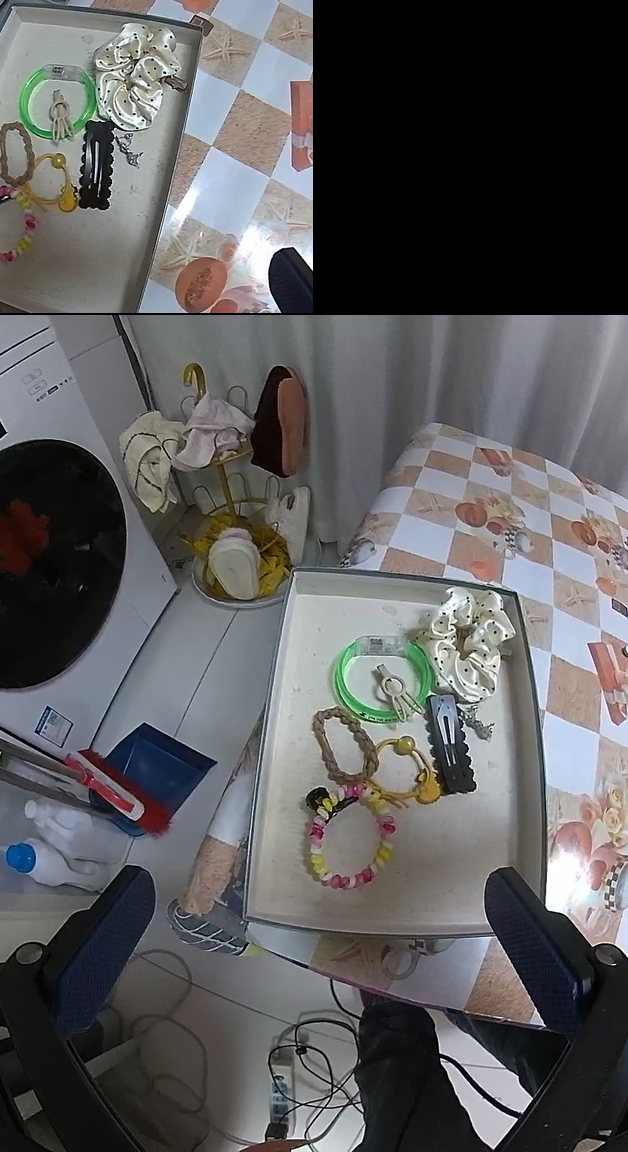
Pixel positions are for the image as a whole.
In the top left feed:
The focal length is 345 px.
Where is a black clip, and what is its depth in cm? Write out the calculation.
Location: (97, 173)
Endpoints: (93, 208), (100, 122)
Size in pixels = sqrt((100 - 93)^2 + (208 - 122)^2) = 86 px
Real size: about 7.9 cm
Depth = focal length * real size / size in pixels = 345 * 7.9 / 86 = 31.7 cm
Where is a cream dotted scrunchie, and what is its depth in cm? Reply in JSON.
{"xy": [138, 78], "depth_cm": 29.5}
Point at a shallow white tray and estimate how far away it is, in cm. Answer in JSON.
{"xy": [77, 276], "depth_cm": 29.7}
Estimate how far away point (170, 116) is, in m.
0.322
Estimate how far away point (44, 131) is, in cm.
31.8
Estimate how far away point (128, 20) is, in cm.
32.8
